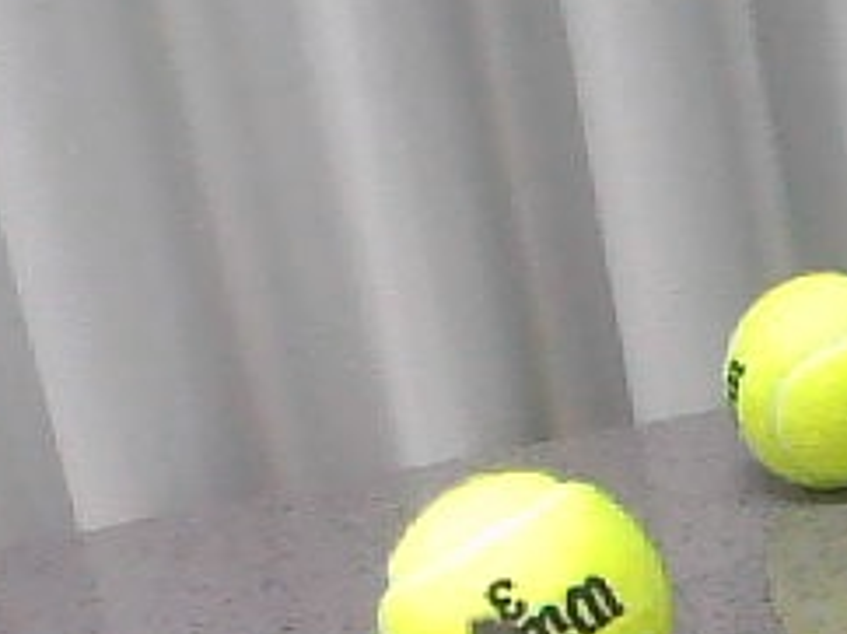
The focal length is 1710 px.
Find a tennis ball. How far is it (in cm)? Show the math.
Position in the image: (537, 551)
Opposite edges: (382, 599), (669, 593)
Size in pixels = √((669 − 382)² + (599 − 593)²) = 287 px
Actual size ≈ 6.6 cm
Depth = focal length × actual size / size in pixels = 1710 × 6.6 / 287 = 39.3 cm
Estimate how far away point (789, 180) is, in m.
0.68
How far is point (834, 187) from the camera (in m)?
0.68
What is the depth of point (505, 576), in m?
0.38
